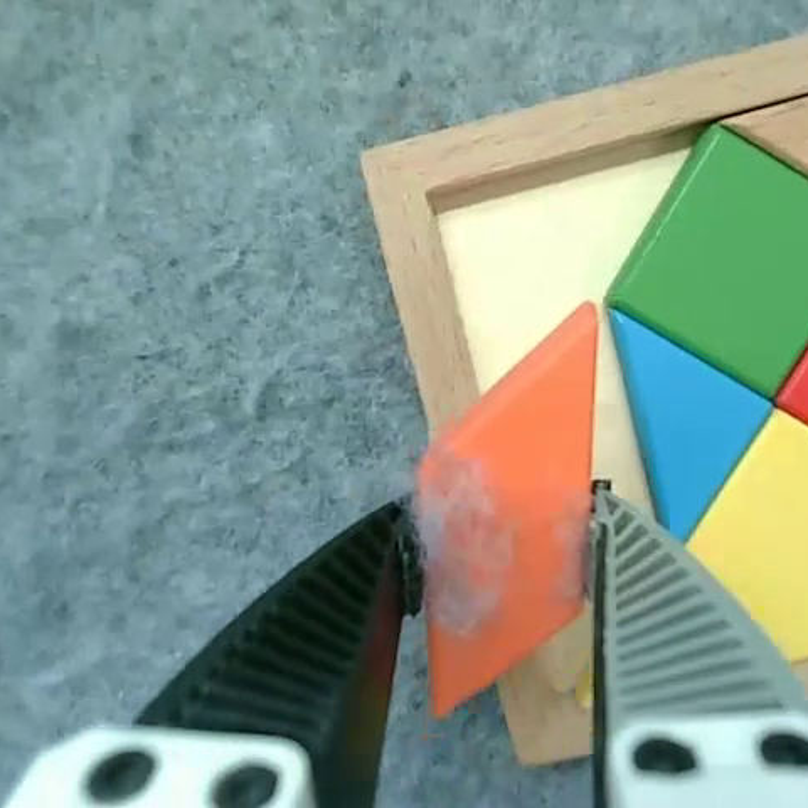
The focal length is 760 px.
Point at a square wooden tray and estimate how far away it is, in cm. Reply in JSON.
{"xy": [403, 270], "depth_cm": 13.6}
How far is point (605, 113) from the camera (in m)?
0.131
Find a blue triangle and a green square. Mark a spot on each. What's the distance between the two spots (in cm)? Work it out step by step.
Blue triangle: at (682, 421), depth ~ 13.8 cm
Green square: at (743, 255), depth ~ 13.3 cm
Difference in the image plane ~ 3.1 cm
Depth difference = 13.8 - 13.3 = 0.5 cm
Distance = sqrt(difference in the image plane**2 + depth difference**2) = sqrt(3.1**2 + 0.5**2) = 3.1 cm
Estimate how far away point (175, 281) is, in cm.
14.4
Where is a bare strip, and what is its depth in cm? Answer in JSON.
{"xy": [524, 255], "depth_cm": 14.1}
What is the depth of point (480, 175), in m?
0.133
